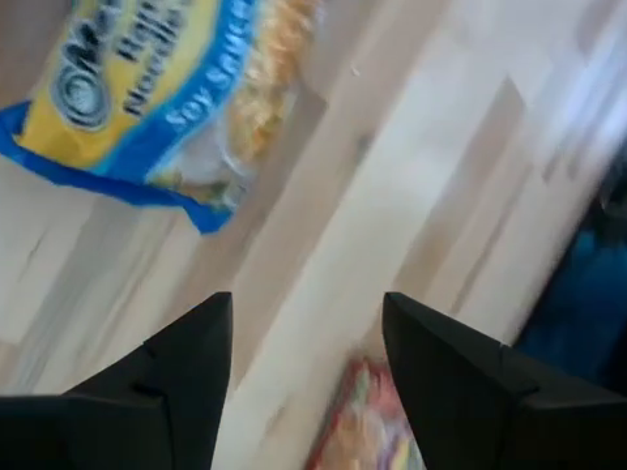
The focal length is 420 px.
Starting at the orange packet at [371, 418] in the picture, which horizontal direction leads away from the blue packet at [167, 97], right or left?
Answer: right
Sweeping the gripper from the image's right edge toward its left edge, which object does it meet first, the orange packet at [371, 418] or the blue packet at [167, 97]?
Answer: the orange packet
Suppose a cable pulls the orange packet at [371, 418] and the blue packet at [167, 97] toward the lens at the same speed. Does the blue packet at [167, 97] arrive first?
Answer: yes
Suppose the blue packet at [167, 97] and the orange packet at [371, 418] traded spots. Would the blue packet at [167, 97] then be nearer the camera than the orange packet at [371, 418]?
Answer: no
